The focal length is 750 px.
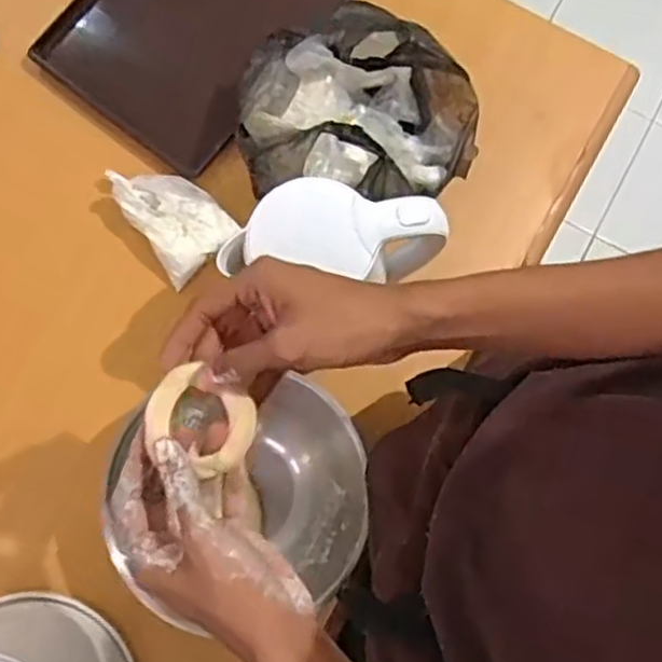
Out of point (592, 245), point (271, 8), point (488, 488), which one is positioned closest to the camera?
point (488, 488)

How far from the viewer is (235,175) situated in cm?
80.9

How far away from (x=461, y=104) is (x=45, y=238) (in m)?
0.468

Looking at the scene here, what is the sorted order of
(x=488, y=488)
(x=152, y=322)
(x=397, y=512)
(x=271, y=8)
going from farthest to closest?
(x=271, y=8) > (x=152, y=322) > (x=397, y=512) > (x=488, y=488)

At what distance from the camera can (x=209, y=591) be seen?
0.410 metres

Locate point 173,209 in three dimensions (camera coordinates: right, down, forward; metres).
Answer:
(-0.166, -0.127, 0.781)

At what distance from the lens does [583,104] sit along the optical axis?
0.851m

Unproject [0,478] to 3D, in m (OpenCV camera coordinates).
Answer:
(-0.340, 0.151, 0.767)

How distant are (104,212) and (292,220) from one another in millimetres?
311

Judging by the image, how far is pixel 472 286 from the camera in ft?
1.427

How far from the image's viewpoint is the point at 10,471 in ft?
2.532

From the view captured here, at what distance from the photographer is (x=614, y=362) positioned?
1.437 ft

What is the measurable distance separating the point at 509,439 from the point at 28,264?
1.969ft

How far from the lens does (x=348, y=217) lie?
60.0cm

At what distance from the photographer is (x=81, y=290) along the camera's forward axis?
81.4 cm

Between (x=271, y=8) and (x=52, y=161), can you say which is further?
(x=271, y=8)

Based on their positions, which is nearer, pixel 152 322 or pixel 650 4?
pixel 152 322

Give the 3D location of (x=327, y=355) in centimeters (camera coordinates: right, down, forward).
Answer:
(-0.2, 1.4, 43.2)

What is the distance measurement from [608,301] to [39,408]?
596 mm

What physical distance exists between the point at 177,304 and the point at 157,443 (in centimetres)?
36.2

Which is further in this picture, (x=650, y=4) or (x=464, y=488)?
(x=650, y=4)

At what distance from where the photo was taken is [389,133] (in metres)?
0.793

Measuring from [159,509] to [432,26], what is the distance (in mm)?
632
